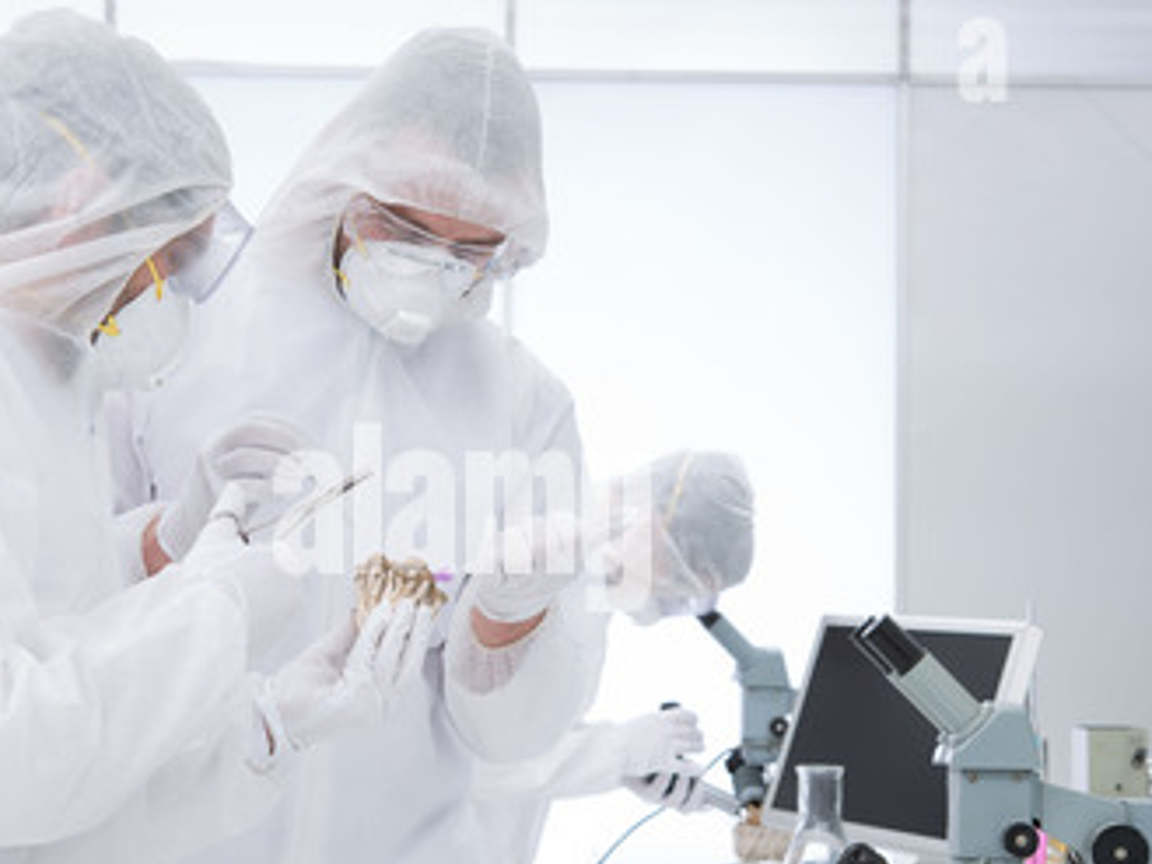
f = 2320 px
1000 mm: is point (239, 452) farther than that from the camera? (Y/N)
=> Y
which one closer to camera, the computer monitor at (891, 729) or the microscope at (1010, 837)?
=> The microscope
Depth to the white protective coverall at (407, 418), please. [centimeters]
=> 208.3 cm
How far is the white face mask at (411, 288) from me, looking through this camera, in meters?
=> 1.982 m
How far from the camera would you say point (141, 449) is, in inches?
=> 80.0 in
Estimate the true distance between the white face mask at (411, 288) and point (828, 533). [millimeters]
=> 681 mm
